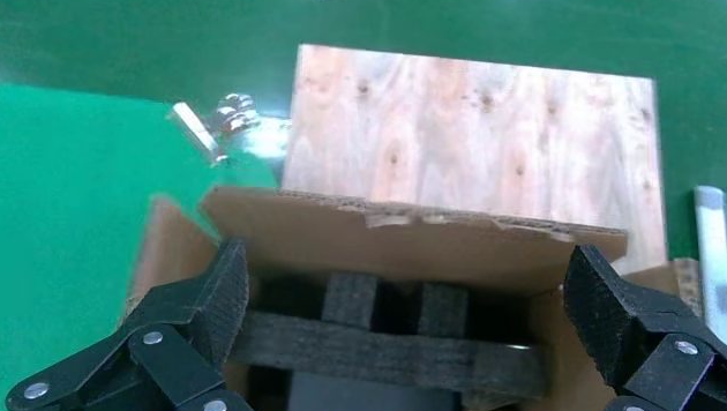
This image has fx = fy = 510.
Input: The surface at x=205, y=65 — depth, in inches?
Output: 19.9 inches
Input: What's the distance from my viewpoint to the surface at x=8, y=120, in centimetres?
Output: 49.2 centimetres
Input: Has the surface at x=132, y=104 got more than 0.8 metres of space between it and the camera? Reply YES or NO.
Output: NO
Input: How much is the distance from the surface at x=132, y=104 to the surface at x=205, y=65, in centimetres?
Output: 8.0 centimetres
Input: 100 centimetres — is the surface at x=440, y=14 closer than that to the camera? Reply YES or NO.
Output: YES
